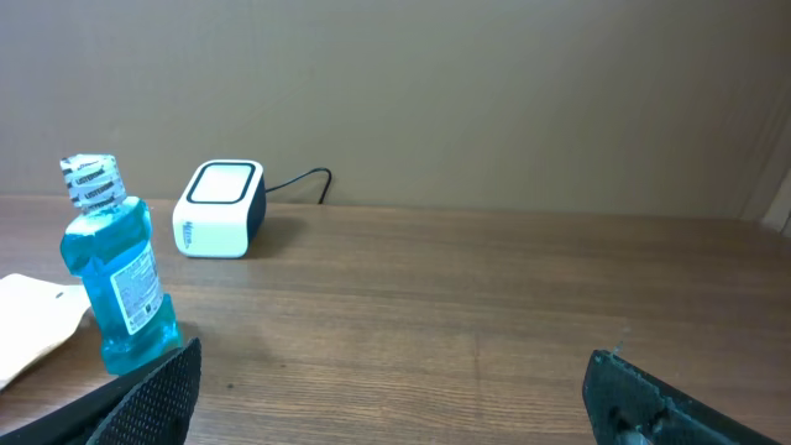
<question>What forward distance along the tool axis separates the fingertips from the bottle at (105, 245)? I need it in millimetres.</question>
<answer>169 mm</answer>
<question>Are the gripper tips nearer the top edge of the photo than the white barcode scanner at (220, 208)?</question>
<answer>no</answer>
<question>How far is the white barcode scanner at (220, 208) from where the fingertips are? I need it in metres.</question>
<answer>0.43 m</answer>
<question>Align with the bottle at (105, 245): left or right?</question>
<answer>left</answer>
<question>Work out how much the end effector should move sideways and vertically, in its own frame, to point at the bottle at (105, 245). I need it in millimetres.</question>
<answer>left 198 mm, down 58 mm</answer>
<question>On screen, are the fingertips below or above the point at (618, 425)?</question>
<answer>above</answer>
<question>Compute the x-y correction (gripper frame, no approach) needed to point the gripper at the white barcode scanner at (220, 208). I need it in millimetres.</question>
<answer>left 205 mm, down 112 mm</answer>
